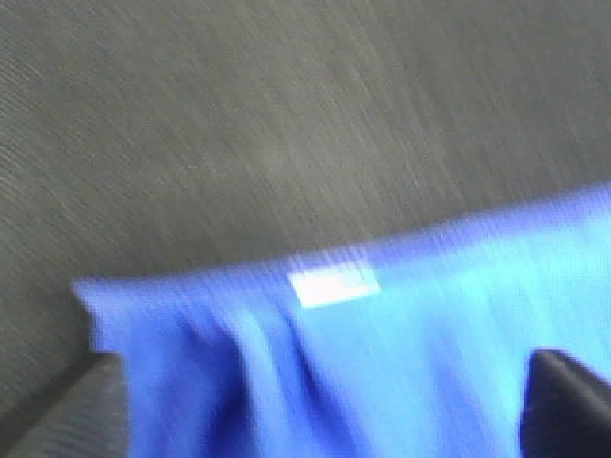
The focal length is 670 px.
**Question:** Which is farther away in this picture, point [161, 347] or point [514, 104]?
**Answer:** point [514, 104]

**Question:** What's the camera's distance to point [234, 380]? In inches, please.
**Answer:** 7in

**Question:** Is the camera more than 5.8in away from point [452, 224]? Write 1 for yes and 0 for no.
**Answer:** 1

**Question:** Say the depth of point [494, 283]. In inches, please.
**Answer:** 8in

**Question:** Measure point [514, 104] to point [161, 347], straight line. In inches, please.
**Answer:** 6in

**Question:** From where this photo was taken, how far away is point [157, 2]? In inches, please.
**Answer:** 9in

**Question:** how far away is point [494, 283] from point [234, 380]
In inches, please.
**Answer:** 3in

